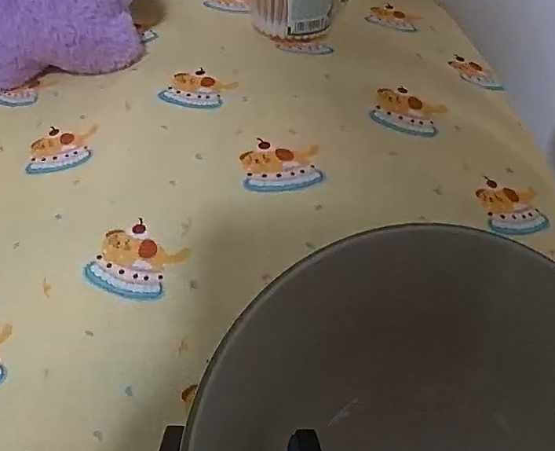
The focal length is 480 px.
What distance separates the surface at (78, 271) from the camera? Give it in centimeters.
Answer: about 19.2 centimeters
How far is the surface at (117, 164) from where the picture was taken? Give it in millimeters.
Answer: about 229 millimeters
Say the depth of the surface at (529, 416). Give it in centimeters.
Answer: about 12.4 centimeters
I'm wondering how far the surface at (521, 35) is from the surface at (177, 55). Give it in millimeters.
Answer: about 334 millimeters
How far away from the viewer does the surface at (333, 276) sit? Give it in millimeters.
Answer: about 120 millimeters
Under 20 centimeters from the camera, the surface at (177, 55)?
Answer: no
